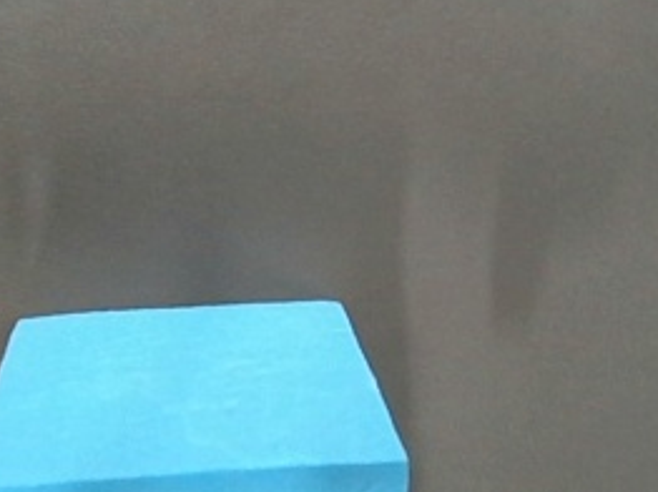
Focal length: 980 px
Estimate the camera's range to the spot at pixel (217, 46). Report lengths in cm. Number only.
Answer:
16.6
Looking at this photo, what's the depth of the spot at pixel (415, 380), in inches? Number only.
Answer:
7.6
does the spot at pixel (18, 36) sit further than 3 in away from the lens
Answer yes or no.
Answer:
Yes.
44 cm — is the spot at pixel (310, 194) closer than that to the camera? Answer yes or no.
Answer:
Yes.
